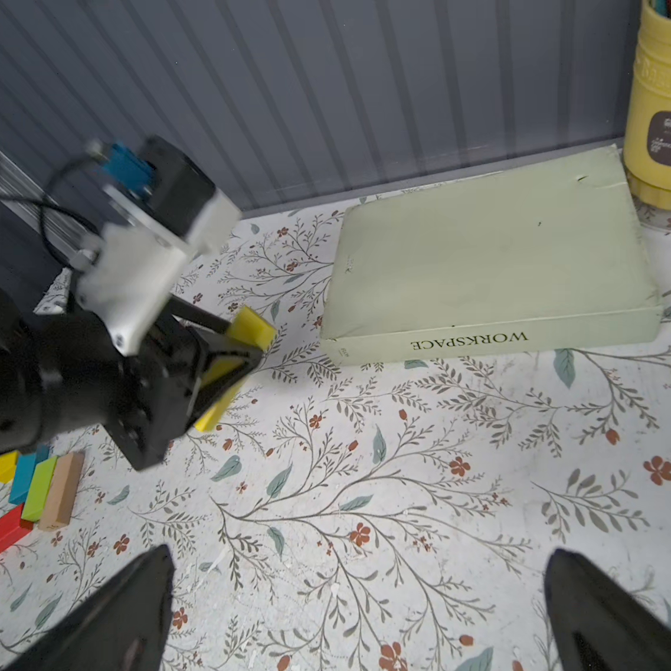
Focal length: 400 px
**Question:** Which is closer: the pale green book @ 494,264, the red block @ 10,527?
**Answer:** the pale green book

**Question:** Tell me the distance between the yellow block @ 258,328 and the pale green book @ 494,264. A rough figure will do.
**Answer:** ~21cm

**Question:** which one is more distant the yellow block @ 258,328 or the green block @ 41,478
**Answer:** the green block

